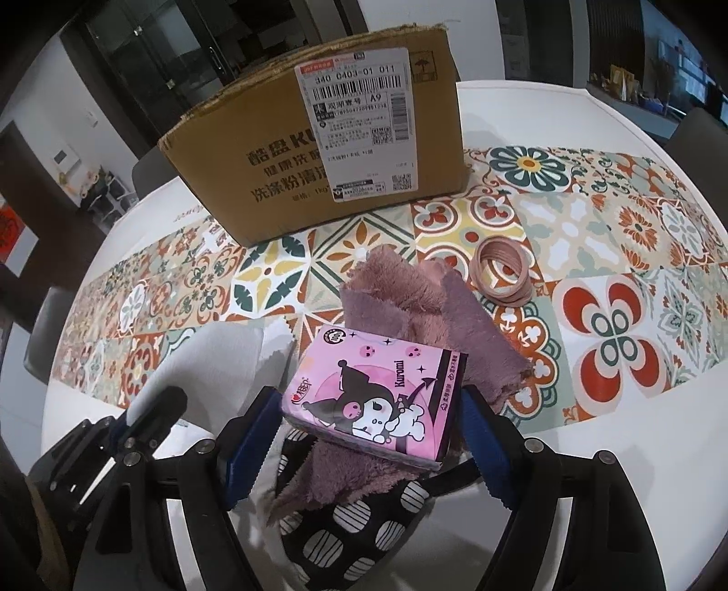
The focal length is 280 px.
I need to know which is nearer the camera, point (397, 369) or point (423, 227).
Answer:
point (397, 369)
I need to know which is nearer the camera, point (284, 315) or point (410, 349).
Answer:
point (410, 349)
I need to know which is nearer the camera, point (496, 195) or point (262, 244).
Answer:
point (496, 195)
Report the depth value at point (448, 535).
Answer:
113 mm
